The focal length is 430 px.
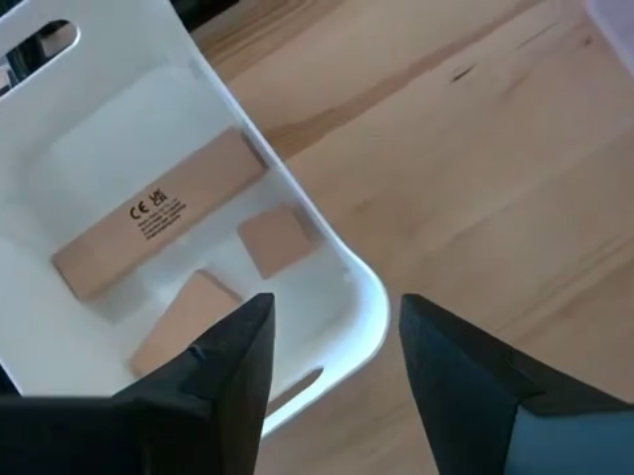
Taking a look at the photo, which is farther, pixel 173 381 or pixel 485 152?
pixel 485 152

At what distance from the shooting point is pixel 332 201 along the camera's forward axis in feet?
0.800

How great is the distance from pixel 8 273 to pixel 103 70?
0.374 feet

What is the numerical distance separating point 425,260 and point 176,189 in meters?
0.143

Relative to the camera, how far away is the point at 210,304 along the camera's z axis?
23.0 cm

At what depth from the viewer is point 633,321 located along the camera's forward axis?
238mm

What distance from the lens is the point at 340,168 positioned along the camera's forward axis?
0.244 meters

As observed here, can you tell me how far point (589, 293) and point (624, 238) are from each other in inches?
1.44

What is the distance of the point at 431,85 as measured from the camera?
0.246 meters

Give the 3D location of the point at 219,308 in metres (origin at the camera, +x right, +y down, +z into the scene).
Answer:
(-0.052, 0.038, 0.228)

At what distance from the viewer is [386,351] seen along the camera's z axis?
0.783 feet

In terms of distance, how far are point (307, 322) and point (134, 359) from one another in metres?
0.097

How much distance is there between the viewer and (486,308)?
0.785ft

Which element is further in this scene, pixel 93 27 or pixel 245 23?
pixel 245 23

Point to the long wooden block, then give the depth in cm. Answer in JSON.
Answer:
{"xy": [153, 214], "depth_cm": 22.8}

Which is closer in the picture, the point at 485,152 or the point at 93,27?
the point at 93,27

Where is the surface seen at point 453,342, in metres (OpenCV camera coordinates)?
(0.025, 0.019, 0.079)

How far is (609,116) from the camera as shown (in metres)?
0.244
